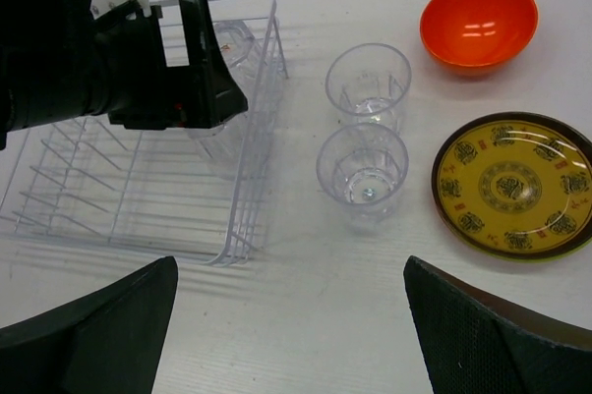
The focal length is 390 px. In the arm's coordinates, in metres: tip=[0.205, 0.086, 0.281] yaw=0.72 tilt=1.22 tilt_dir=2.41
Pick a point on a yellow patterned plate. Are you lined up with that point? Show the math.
Yellow patterned plate: at (516, 186)
Where the gripper would land if lowered straight down: (368, 304)
Error right in the picture ≈ 0.151 m
Error up in the picture ≈ 0.106 m
Picture right, in the arm's axes = (cos(yaw), sin(yaw)) = (cos(0.72), sin(0.72)) = (0.752, 0.659)
Picture up, in the arm's axes = (-sin(yaw), cos(yaw)) = (-0.659, 0.752)
Move = error right * picture right + error up * picture up = 0.151 * (0.752, 0.659) + 0.106 * (-0.659, 0.752) = (0.044, 0.179) m
Goal = tip + move = (0.205, 0.086) + (0.044, 0.179) = (0.249, 0.265) m
Length of the move = sqrt(0.044^2 + 0.179^2) = 0.184 m
Lined up (within 0.02 m)? 0.184 >= 0.02, so no
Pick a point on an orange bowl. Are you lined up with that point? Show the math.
Orange bowl: at (478, 22)
Where the gripper would land if lowered straight down: (368, 304)
Error right in the picture ≈ 0.143 m
Error up in the picture ≈ 0.300 m
Picture right, in the arm's axes = (cos(yaw), sin(yaw)) = (cos(0.72), sin(0.72)) = (0.752, 0.659)
Picture up, in the arm's axes = (-sin(yaw), cos(yaw)) = (-0.659, 0.752)
Move = error right * picture right + error up * picture up = 0.143 * (0.752, 0.659) + 0.300 * (-0.659, 0.752) = (-0.090, 0.320) m
Goal = tip + move = (0.205, 0.086) + (-0.090, 0.320) = (0.115, 0.406) m
Length of the move = sqrt((-0.090)^2 + 0.320^2) = 0.332 m
Lined up (within 0.02 m)? 0.332 >= 0.02, so no
